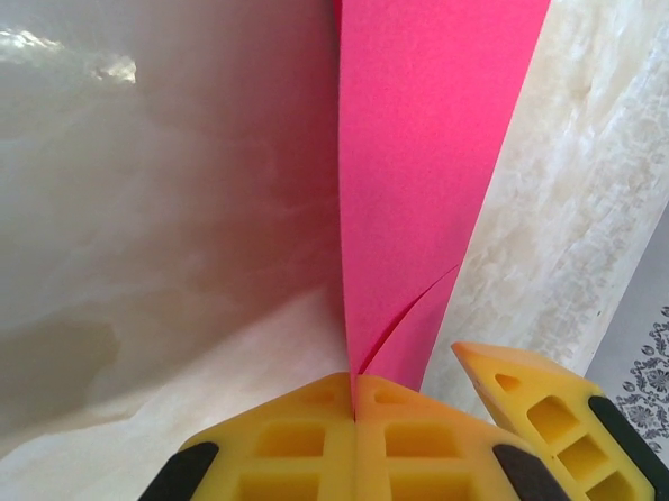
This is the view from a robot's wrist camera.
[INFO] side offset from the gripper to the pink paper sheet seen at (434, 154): right by 2 cm
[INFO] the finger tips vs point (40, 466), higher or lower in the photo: higher
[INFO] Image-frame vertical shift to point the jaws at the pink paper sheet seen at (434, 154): up
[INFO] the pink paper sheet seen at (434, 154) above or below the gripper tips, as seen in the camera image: above
